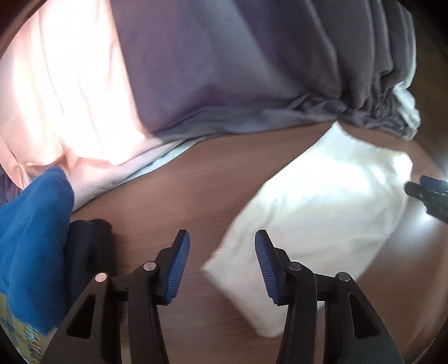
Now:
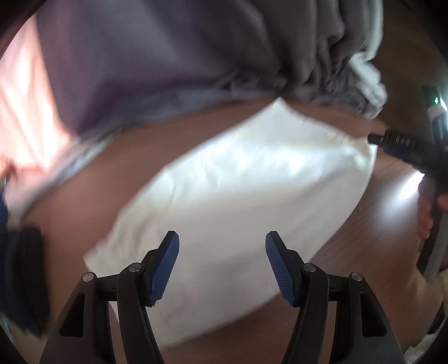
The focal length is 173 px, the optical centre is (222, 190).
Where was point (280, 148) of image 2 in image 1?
[352, 166]
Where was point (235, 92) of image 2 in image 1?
[310, 113]
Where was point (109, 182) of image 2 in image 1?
[206, 184]
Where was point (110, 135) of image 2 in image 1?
[193, 140]
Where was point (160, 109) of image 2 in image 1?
[245, 122]
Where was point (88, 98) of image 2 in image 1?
[180, 100]
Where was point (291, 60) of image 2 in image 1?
[351, 88]
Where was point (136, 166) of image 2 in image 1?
[235, 172]
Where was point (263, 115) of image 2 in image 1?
[334, 137]
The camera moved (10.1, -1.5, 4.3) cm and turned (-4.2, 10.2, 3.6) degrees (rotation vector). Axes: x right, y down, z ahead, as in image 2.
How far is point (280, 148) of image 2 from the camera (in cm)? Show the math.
In image 1: (352, 166)
Lens distortion: too large to triangulate
Depth by eye ≈ 23.8 cm
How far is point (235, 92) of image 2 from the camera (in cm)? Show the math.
In image 1: (310, 113)
Lens distortion: too large to triangulate
Depth by eye ≈ 31.2 cm
